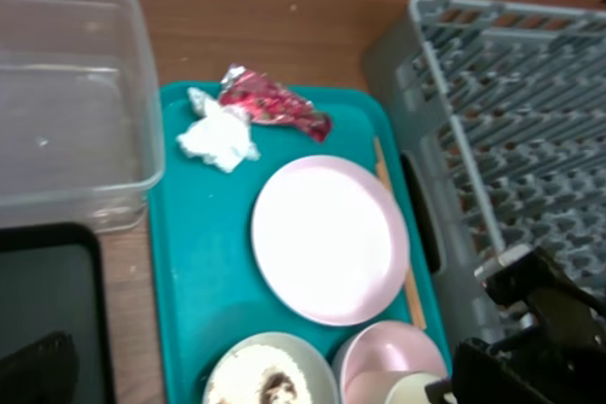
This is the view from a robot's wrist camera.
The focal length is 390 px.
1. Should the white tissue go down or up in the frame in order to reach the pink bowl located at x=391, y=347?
Down
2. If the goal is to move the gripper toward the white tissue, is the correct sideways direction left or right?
Left
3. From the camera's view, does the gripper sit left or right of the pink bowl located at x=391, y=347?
Left
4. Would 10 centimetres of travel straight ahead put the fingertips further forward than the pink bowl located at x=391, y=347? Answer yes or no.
No
